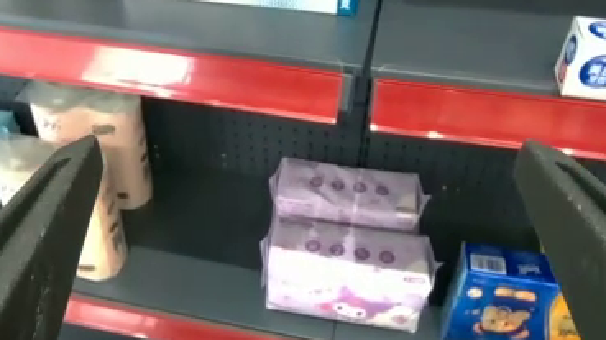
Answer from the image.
Using depth, how far is the point at (13, 63) from the blue carton seen at (500, 303) in centimetres? Tell me briefly. Answer: Roughly 56.4 cm.
I want to know how far the blue carton seen at (500, 303) is from the camera. In centimetres, please. Answer in a sentence. Answer: It's roughly 63.2 cm from the lens.
How much distance separates the camera from the point at (353, 260) in centimetres? Answer in a sentence. Answer: The depth is 66.0 cm.
Estimate how far from the lens the point at (355, 265) is. In centimetres, please. Answer in a sentence. Answer: I'd say 65.6 cm.
